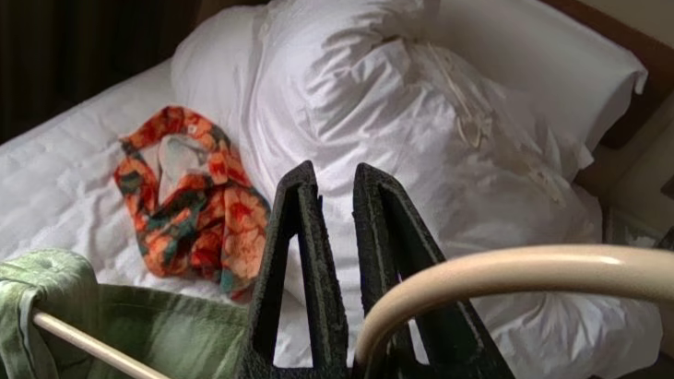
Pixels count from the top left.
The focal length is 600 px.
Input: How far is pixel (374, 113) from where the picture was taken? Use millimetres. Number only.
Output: 1035
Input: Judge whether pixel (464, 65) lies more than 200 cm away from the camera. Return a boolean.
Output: false
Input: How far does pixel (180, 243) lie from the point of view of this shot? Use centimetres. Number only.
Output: 99.1
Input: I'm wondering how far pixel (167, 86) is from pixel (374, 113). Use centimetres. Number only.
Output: 57.5
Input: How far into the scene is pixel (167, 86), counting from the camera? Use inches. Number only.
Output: 53.7
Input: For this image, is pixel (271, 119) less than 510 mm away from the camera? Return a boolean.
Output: false
